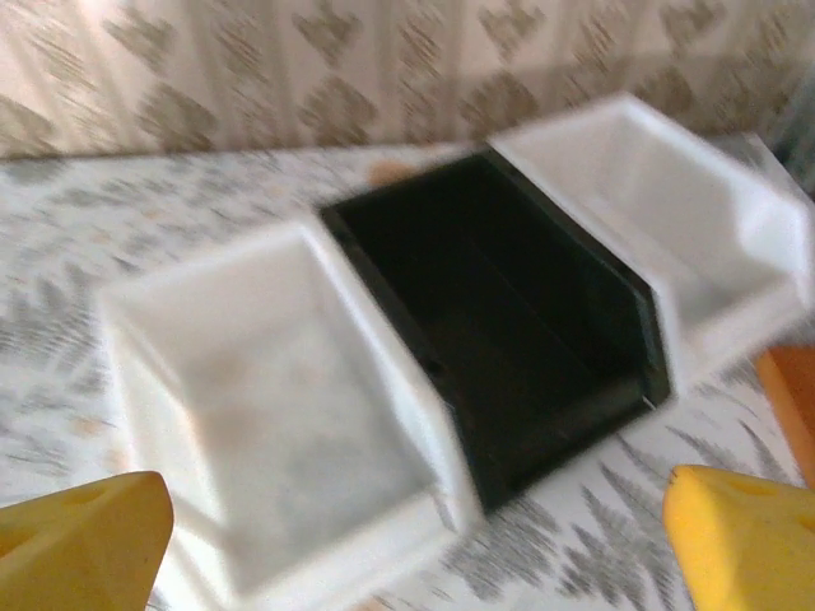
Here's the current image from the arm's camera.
Query: The white tray seen at [298, 435] — depth? I need it in cm. Round it.
Result: 28 centimetres
Query: If you measured the black container with a tape, what would you get along its longest side? I need it in cm. Round it.
Result: 18 centimetres
